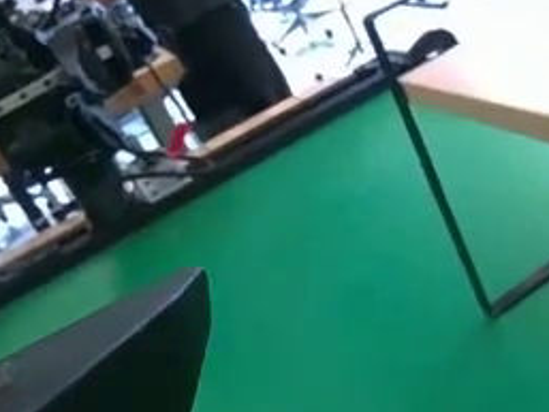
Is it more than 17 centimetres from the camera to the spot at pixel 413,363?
Yep.
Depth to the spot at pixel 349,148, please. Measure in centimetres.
Approx. 65.1 centimetres.
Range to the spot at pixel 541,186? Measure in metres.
Approx. 0.436 metres.
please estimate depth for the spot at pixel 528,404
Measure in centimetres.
Approx. 29.9 centimetres.
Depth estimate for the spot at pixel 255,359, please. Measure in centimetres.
Approx. 42.4 centimetres.
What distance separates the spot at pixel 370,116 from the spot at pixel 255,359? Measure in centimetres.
Approx. 36.0 centimetres.
